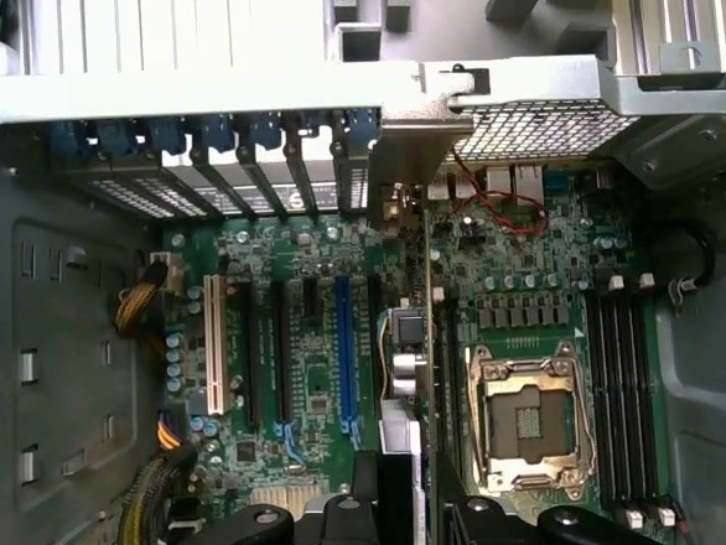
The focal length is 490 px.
the processor socket observed depth: 31.3cm.
case in frame: YES.
